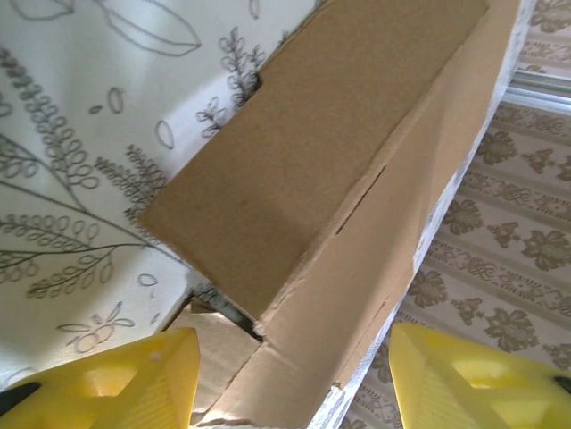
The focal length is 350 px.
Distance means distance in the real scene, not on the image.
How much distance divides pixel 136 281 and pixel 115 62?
0.164ft

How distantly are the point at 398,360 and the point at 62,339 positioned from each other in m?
0.08

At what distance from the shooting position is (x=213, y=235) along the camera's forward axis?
0.08 metres

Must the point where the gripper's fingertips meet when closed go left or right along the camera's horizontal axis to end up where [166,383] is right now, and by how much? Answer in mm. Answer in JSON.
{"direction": "left", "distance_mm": 27}

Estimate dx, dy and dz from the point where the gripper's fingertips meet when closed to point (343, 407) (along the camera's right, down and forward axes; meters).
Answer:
(0.076, 0.241, 0.400)

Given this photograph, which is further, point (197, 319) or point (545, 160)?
point (545, 160)

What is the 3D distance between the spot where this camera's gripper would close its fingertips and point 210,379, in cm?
4.1

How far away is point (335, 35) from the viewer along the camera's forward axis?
9.7cm

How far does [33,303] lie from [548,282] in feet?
2.14

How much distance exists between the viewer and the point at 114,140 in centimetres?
6.6

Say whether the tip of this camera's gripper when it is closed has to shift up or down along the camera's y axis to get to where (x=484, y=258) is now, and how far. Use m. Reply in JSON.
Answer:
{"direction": "down", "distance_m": 0.038}

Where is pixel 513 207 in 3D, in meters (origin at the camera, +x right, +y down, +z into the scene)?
(0.379, -0.012, 0.581)

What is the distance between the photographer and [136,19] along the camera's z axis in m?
0.06

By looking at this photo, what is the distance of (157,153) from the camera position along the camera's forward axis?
0.246 feet

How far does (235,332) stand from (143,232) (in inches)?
2.07

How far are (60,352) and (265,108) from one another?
73mm

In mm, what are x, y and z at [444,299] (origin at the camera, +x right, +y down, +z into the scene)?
(262, 142, 579)

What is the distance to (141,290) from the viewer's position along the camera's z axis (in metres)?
0.09

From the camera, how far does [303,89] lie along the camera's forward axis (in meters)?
0.09

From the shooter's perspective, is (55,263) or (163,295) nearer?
(55,263)

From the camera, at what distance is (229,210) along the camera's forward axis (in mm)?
83

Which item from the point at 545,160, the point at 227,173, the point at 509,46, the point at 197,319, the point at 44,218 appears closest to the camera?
the point at 44,218

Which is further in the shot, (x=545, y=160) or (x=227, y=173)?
(x=545, y=160)

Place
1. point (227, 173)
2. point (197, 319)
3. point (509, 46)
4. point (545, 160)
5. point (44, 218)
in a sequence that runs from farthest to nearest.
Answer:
point (545, 160), point (509, 46), point (197, 319), point (227, 173), point (44, 218)

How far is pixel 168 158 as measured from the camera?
78mm

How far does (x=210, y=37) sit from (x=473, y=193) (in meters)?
0.64

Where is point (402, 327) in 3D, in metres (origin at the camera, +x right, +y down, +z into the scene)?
(0.028, 0.028, 0.085)
